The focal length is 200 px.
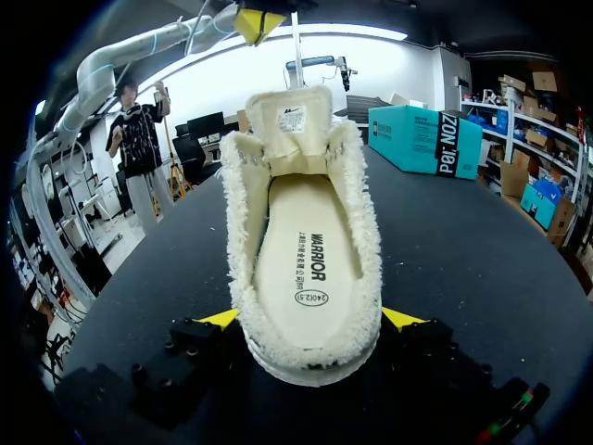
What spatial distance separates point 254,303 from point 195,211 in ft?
0.831

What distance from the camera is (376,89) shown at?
246.5 cm

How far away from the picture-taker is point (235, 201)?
100 millimetres

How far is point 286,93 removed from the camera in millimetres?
131

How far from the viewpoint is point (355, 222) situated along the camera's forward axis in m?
0.089

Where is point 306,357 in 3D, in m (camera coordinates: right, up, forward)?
(-0.001, -0.046, 0.064)

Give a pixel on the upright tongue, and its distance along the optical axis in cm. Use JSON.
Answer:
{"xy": [294, 120], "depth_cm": 14.2}

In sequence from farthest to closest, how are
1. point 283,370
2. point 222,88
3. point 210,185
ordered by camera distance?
1. point 222,88
2. point 210,185
3. point 283,370

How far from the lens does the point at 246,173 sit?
0.111m

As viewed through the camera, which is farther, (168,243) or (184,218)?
(184,218)

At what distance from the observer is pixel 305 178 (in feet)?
0.515

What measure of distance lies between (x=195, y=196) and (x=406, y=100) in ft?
12.013

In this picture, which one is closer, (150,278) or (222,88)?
(150,278)

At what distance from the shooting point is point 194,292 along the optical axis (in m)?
0.134

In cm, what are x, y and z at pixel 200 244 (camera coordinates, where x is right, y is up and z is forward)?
(-12.0, -0.9, 19.1)

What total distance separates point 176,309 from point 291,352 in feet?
0.370

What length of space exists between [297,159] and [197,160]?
2.620 metres

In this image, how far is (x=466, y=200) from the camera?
249 millimetres
